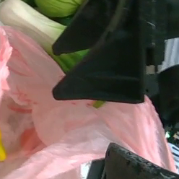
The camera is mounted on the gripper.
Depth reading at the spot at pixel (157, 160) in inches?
approximately 11.5in
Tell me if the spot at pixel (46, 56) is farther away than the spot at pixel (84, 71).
yes
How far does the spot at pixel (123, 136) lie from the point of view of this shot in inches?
approximately 11.9in
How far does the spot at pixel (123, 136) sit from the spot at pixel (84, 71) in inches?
approximately 2.9in
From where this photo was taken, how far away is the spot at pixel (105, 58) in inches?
approximately 10.5in
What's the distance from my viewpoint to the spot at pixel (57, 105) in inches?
approximately 14.9in
